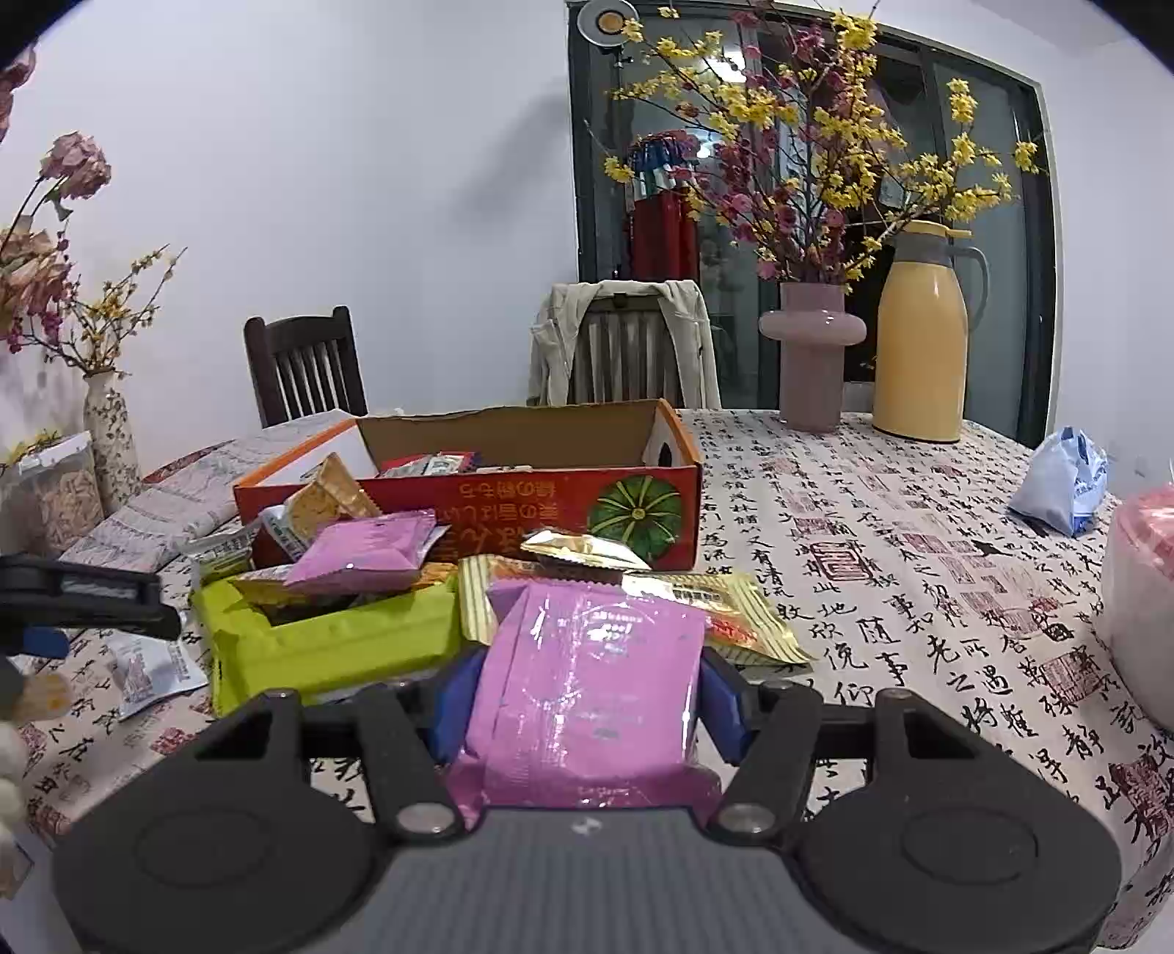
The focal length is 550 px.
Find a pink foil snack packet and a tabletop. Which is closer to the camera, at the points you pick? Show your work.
Pink foil snack packet: at (587, 684), depth ≈ 11.3 cm
Tabletop: at (916, 588), depth ≈ 30.1 cm
Comparison: 11.3 < 30.1
Closer: pink foil snack packet
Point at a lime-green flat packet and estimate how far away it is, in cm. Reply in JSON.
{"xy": [329, 646], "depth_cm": 23.1}
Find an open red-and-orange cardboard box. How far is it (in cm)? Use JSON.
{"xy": [514, 499], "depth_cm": 32.6}
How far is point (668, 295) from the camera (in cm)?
140.9
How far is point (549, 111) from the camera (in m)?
1.696
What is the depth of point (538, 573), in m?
0.265
